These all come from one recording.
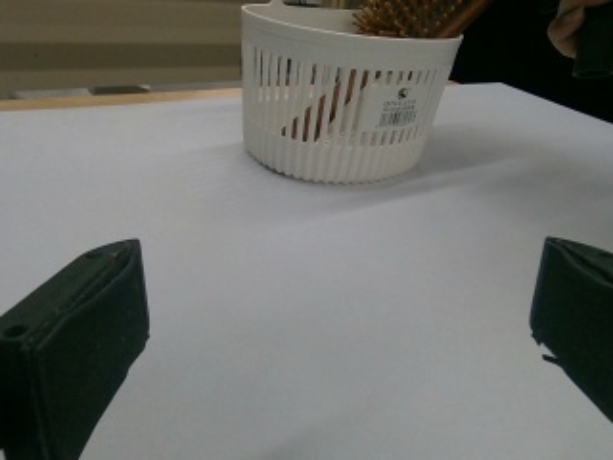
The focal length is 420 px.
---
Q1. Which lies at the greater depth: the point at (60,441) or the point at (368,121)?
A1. point at (368,121)

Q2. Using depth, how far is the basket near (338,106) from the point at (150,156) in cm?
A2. 14.6

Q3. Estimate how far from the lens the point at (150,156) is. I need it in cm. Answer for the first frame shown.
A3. 30.8

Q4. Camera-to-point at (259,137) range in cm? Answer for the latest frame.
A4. 30.0

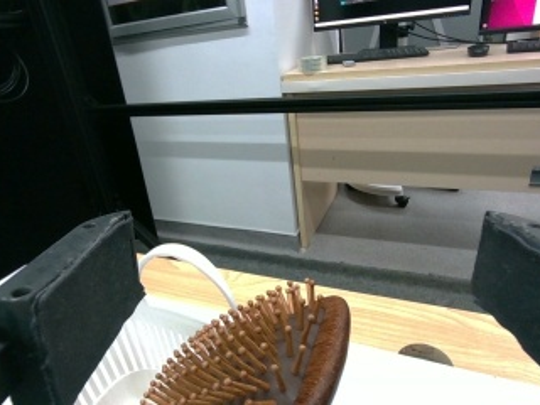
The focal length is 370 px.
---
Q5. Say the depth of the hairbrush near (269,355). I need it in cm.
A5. 14.6

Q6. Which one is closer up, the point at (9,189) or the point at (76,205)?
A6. point at (9,189)

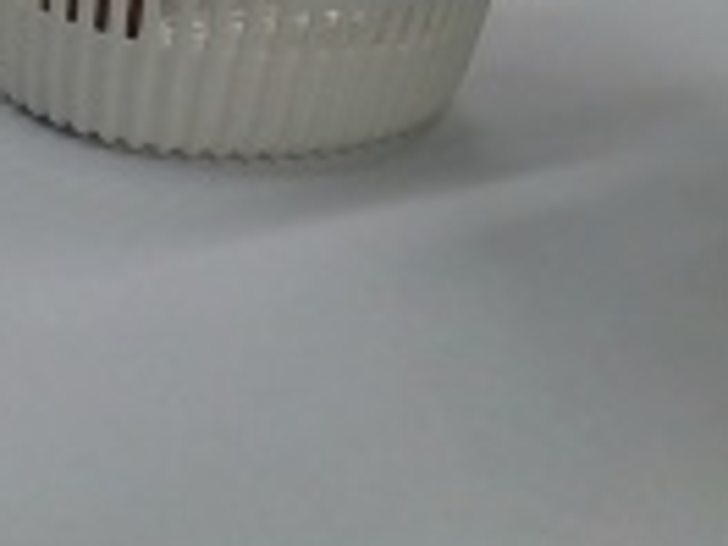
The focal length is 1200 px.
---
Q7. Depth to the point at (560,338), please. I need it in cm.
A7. 27.1

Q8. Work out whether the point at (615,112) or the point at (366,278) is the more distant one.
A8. point at (615,112)

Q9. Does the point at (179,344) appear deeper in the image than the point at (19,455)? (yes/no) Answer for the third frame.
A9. Yes.

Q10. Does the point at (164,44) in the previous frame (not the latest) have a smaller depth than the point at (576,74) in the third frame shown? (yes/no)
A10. No.

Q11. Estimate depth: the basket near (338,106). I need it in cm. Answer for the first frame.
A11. 26.4

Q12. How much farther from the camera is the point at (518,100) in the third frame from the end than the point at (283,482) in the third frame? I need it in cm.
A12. 35.6

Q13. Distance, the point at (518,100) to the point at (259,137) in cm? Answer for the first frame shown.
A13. 43.0

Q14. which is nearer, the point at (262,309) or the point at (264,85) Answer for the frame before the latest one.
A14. point at (262,309)

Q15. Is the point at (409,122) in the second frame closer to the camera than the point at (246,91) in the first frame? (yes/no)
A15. No.

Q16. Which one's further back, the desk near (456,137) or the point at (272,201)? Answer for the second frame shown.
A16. point at (272,201)

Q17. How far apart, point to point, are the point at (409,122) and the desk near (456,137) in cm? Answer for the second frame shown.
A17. 15.8

